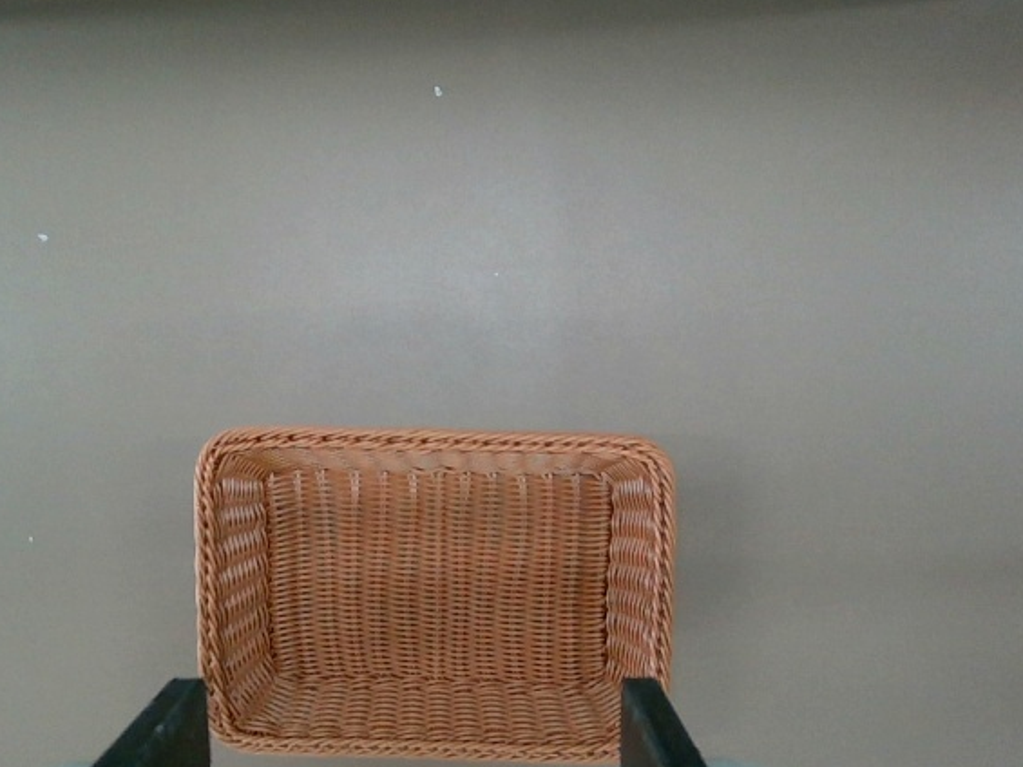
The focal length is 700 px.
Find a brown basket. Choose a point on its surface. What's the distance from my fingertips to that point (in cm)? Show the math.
Where the fingertips would meet: at (416, 694), depth ≈ 16.4 cm
Brown basket: at (448, 594), depth ≈ 56.1 cm
Ahead = object depth - fingertip depth = 56.1 - 16.4 = 39.7 cm
Right of the fingertips ≈ 0.1 cm
Down from the fingertips ≈ 7.0 cm
Total distance = sqrt(ahead^2 + right^2 + down^2) = sqrt(39.7^2 + 0.1^2 + 7.0^2) = 40.3 cm
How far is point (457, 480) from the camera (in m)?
0.554
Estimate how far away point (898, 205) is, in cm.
53.7
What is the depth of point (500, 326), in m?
0.551
